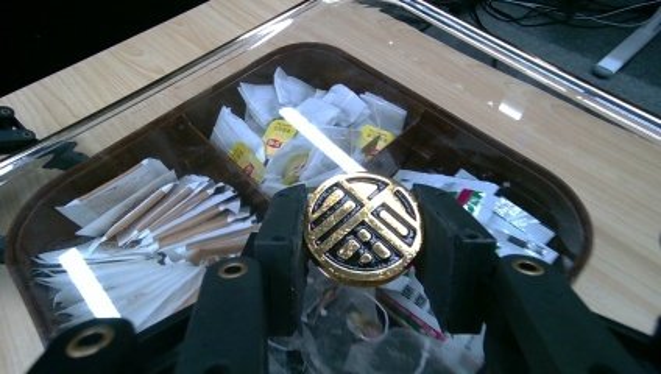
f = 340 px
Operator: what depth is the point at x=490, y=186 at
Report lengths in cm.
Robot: 21.6 cm
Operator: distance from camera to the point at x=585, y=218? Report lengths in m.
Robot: 0.181 m
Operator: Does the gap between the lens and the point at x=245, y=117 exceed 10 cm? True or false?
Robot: True
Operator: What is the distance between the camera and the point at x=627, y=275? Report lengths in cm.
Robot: 22.8 cm
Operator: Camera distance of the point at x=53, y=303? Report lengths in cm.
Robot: 17.6 cm
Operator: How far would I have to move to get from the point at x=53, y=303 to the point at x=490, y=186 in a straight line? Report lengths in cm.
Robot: 25.7 cm
